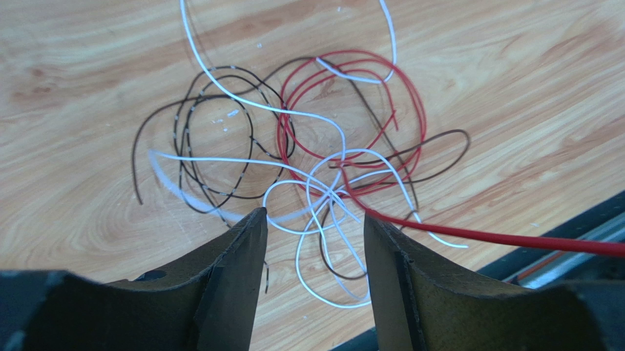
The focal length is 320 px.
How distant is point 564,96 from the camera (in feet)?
0.985

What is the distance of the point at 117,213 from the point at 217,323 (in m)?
0.188

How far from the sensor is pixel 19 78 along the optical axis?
20.3 cm

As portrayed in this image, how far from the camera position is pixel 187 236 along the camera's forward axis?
235mm

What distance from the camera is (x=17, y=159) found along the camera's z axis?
20.7 cm

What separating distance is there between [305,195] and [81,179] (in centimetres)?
15.8

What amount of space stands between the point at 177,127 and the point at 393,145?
0.554ft

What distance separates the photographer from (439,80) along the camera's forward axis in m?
0.270

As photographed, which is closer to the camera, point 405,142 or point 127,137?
point 127,137

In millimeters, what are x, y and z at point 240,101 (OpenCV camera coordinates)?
(-56, -58, 235)

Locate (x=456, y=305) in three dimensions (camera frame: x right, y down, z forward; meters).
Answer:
(0.023, 0.021, 0.052)

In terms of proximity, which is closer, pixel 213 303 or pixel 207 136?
pixel 213 303

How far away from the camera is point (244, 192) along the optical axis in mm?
241

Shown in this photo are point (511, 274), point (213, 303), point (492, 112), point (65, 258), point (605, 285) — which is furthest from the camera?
point (511, 274)

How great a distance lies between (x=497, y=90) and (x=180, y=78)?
26.6 centimetres

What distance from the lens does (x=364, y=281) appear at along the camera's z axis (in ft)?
0.886

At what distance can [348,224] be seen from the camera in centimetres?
26.2

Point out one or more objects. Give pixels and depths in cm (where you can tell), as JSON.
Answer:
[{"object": "table", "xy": [87, 59], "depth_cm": 21.1}, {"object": "red cable", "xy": [506, 238]}, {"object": "cables", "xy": [323, 168]}]
